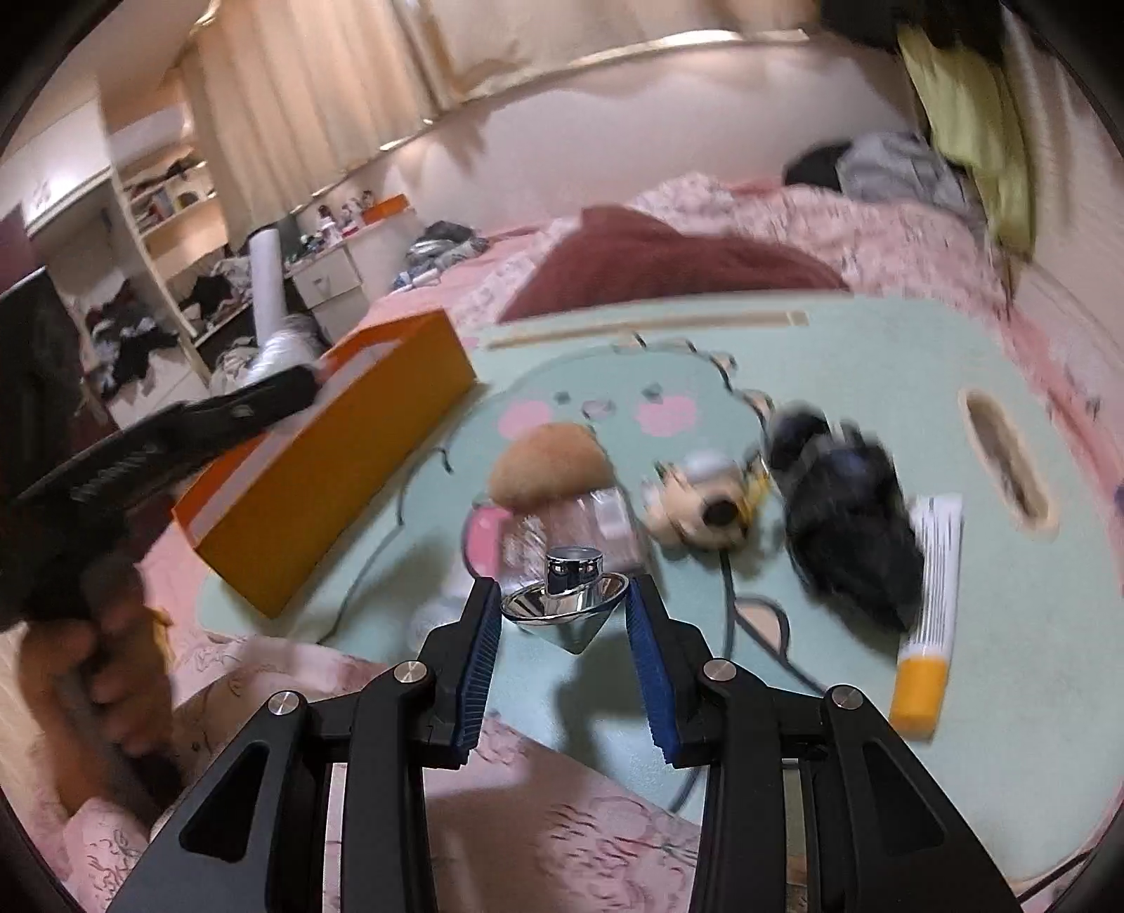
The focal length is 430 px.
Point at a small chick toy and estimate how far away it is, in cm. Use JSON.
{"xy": [704, 502], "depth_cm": 14.1}
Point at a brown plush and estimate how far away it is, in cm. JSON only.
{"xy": [556, 461], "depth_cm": 18.6}
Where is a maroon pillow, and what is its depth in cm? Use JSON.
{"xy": [622, 255], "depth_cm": 36.7}
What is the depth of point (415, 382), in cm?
27.9
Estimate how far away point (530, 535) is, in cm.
16.6
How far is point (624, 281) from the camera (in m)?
0.36
